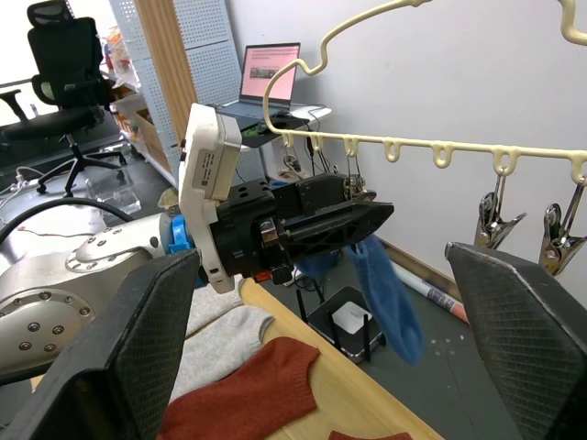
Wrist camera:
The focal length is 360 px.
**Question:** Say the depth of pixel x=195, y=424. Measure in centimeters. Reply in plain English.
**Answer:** In camera coordinates, pixel x=195, y=424 has a depth of 35.0 cm.

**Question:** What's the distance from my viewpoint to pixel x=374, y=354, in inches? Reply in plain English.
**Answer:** In this image, the depth of pixel x=374, y=354 is roughly 41.5 in.

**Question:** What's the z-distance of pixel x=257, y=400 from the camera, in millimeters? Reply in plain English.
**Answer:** The camera sees pixel x=257, y=400 at a depth of 374 mm.

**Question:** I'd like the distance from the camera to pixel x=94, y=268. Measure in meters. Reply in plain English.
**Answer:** Looking through the camera, pixel x=94, y=268 is about 0.208 m away.

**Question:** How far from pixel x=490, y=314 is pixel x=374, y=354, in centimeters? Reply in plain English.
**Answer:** Pixel x=490, y=314 lies at a distance from pixel x=374, y=354 of about 105.4 cm.

